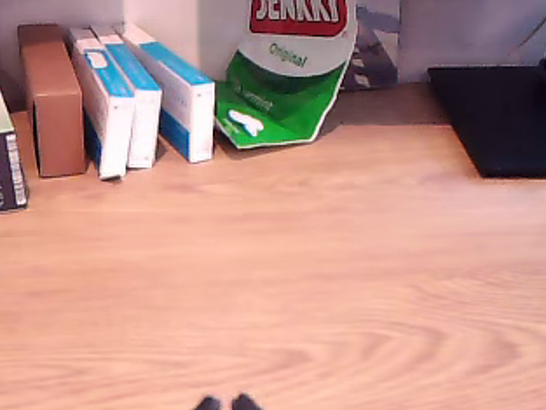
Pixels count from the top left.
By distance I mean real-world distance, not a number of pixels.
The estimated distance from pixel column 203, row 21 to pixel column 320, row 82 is 121 millimeters.
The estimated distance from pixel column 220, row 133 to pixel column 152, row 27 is 122 millimeters.
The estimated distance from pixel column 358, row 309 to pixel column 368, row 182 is 134 millimeters.
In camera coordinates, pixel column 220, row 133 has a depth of 548 millimeters.
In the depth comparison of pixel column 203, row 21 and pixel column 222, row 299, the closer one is pixel column 222, row 299.
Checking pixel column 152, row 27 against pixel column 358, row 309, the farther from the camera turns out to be pixel column 152, row 27.
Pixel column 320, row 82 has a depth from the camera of 552 millimeters.
